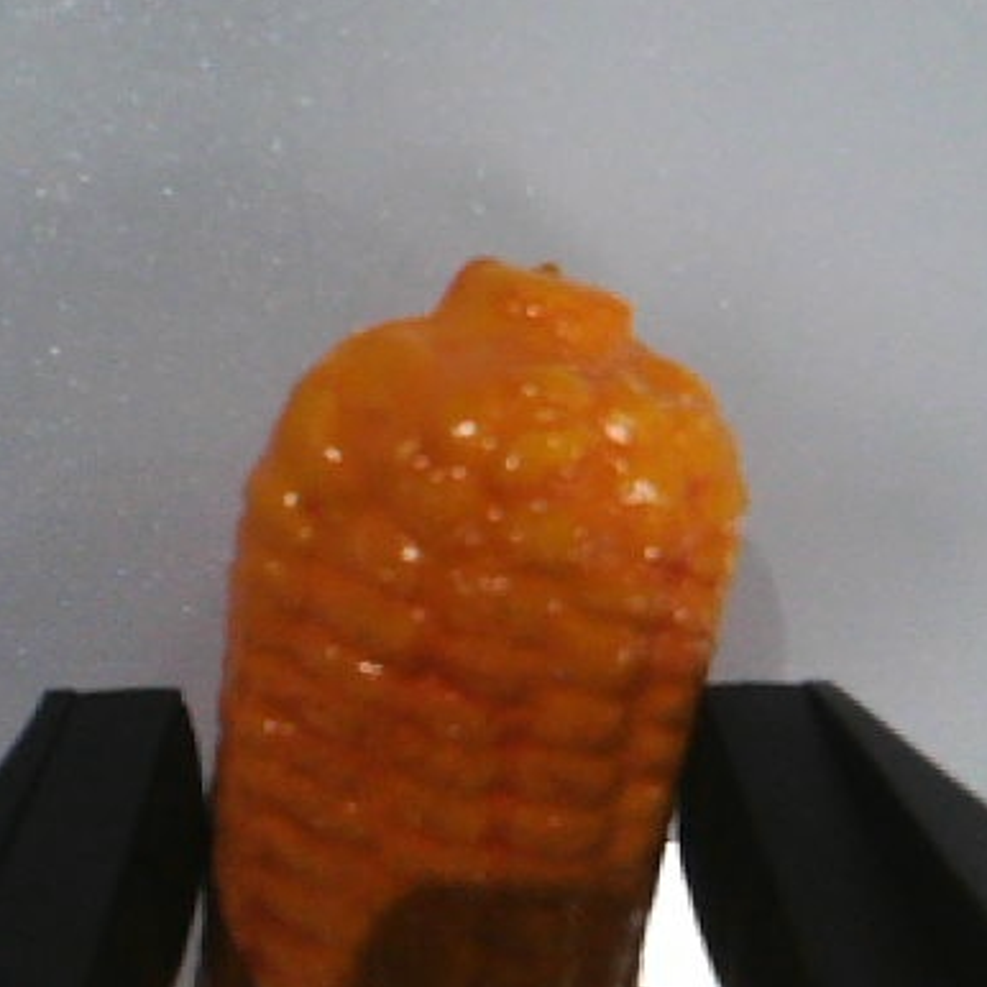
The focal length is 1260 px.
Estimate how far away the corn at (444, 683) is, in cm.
10.5
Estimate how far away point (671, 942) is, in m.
0.147
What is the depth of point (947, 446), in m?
0.145
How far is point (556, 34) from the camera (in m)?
0.142
